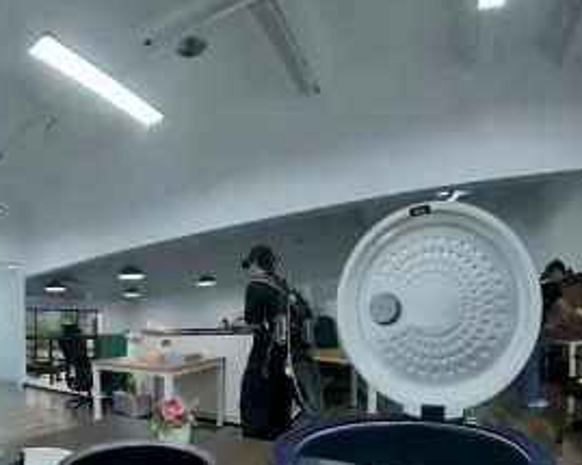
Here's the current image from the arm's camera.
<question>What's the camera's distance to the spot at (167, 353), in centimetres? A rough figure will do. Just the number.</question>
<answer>274</answer>
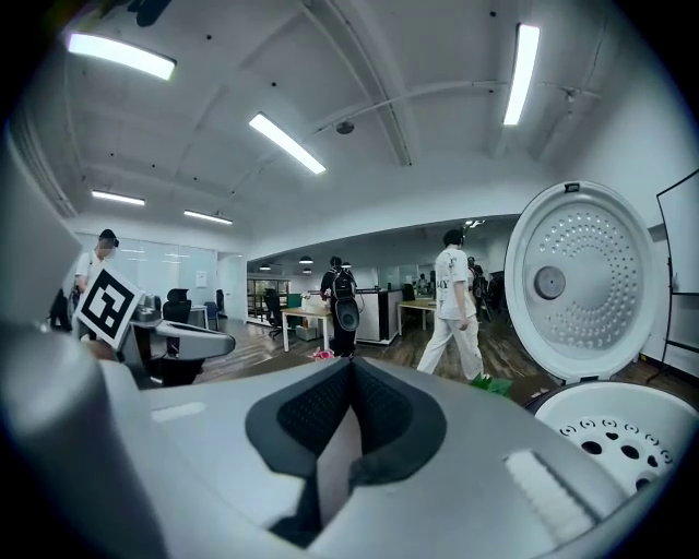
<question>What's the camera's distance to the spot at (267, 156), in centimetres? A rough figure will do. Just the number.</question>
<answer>251</answer>
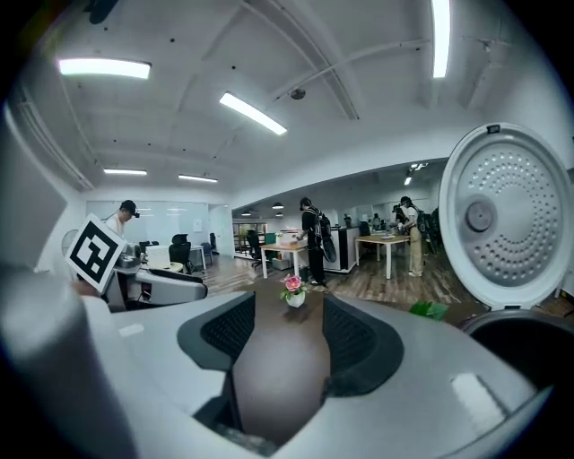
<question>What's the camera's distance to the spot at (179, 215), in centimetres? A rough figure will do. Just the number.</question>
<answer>410</answer>
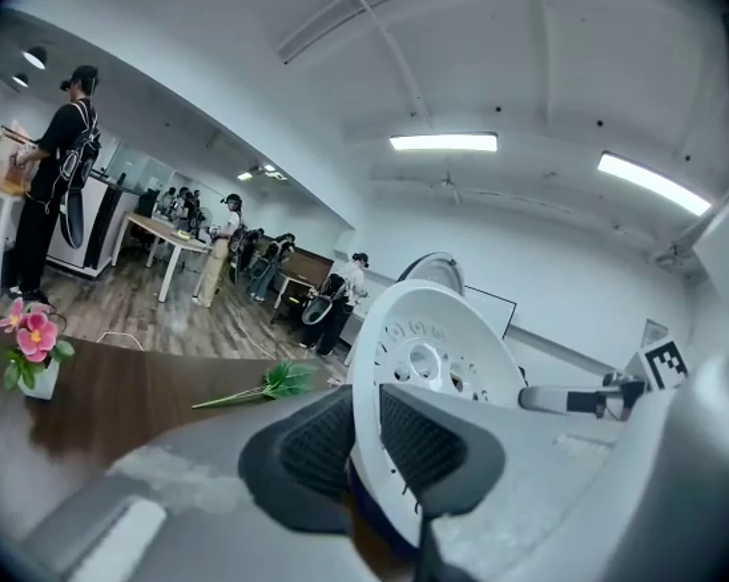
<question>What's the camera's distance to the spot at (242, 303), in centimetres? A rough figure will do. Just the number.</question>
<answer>307</answer>
